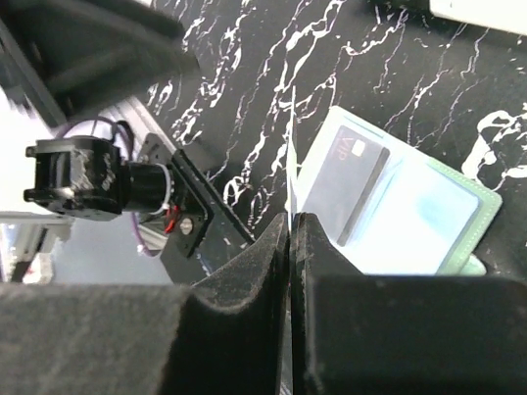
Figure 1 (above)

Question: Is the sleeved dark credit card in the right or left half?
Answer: right

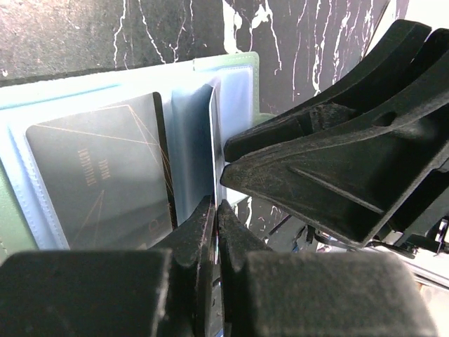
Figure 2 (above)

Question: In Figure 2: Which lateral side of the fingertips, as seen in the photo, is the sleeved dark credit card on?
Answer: left

